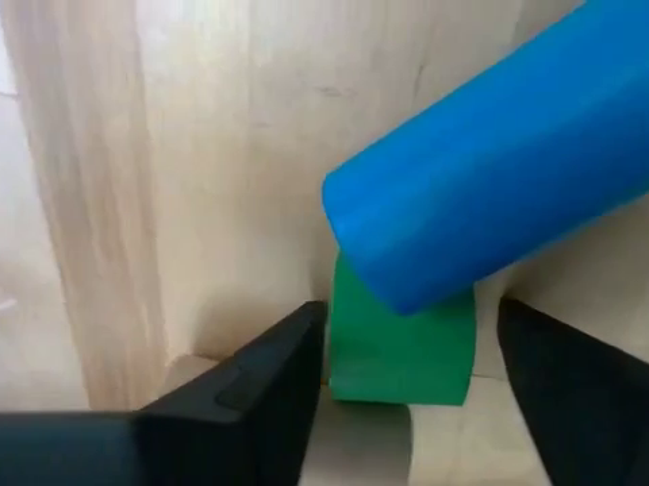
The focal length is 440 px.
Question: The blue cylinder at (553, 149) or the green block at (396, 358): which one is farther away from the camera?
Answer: green block

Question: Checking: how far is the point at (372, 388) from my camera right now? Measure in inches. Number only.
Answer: 3.3

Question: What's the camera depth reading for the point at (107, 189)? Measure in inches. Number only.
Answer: 3.9

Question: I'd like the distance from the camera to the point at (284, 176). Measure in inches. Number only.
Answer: 3.6

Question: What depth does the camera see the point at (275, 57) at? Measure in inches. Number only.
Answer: 3.1

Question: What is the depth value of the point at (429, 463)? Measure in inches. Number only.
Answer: 5.2

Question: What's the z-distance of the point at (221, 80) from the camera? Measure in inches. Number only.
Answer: 3.3

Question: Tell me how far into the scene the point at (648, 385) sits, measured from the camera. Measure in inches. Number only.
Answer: 2.3

